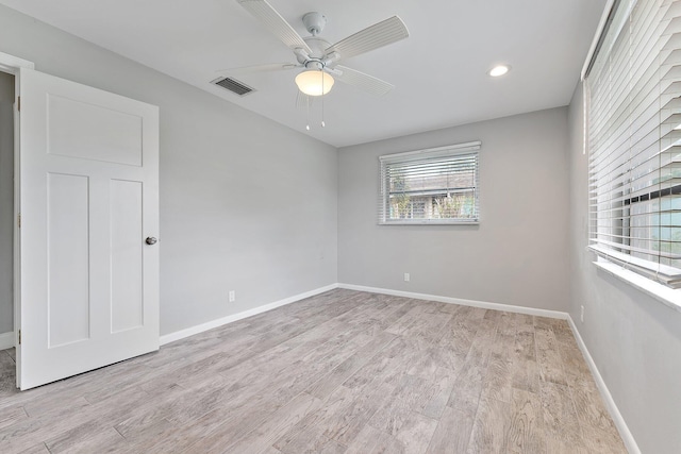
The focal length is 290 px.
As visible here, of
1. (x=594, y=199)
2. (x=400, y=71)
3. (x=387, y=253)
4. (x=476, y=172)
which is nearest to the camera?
(x=594, y=199)

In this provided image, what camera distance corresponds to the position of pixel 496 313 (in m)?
3.57

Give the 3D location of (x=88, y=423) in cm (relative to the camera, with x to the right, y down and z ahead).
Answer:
(-141, 110, 162)

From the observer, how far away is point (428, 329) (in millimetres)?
3045

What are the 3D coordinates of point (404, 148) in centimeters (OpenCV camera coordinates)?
(98, -120, 441)

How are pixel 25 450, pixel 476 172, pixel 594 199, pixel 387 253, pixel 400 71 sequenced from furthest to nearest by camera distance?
pixel 387 253, pixel 476 172, pixel 400 71, pixel 594 199, pixel 25 450

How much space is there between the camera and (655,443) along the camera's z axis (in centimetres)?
118

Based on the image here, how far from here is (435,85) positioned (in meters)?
2.84

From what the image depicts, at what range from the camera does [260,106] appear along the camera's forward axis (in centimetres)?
338

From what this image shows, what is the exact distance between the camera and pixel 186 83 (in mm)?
2861

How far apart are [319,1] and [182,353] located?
2.86 metres

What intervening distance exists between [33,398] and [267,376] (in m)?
1.44

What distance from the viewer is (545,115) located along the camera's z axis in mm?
3398

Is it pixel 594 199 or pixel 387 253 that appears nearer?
pixel 594 199

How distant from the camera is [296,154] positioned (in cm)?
423

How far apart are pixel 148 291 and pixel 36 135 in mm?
1344

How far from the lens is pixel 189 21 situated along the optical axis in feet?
6.52

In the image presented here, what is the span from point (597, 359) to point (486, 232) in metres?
1.95

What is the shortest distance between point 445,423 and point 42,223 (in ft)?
9.38

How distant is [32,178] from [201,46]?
1.49m

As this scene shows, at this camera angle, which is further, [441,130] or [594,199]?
[441,130]

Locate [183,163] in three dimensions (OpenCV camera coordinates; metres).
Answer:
(-1.54, -0.63, 2.84)

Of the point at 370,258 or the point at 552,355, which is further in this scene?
the point at 370,258
